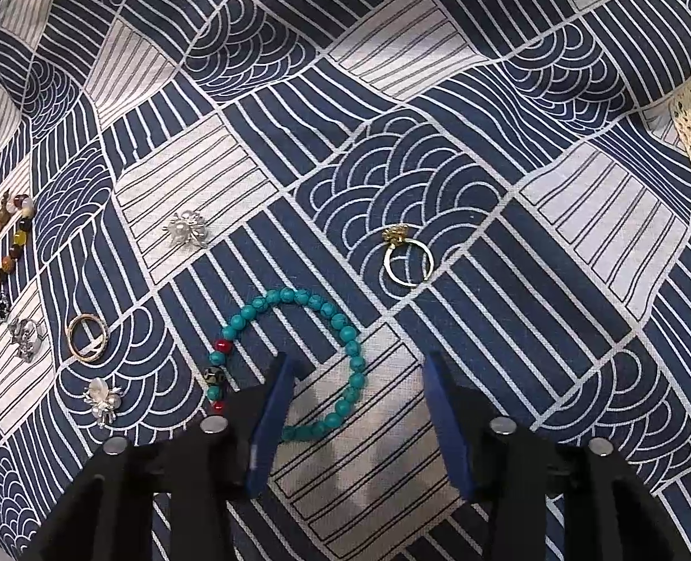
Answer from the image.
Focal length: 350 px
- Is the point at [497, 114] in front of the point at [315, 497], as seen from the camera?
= No.
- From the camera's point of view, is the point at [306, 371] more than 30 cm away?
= No.
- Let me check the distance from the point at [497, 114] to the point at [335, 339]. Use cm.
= 13.2
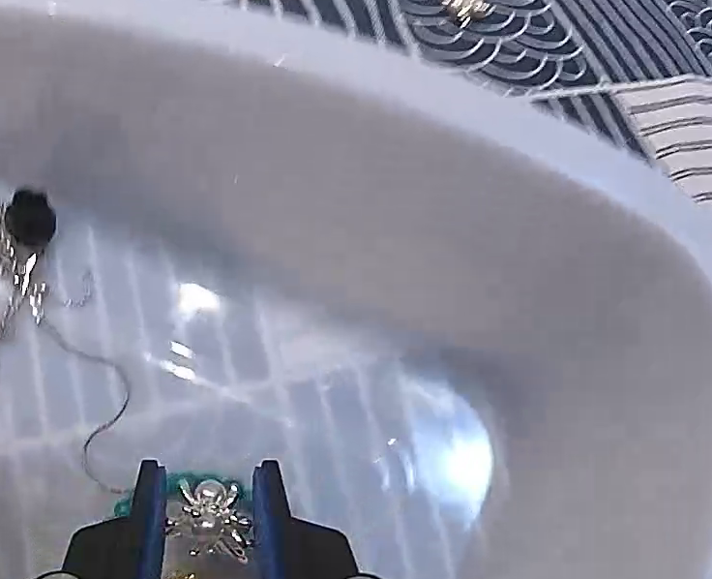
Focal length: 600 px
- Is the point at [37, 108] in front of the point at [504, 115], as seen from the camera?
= No.
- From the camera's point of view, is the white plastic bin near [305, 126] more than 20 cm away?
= No.
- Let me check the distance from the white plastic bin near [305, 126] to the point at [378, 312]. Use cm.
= 5.8
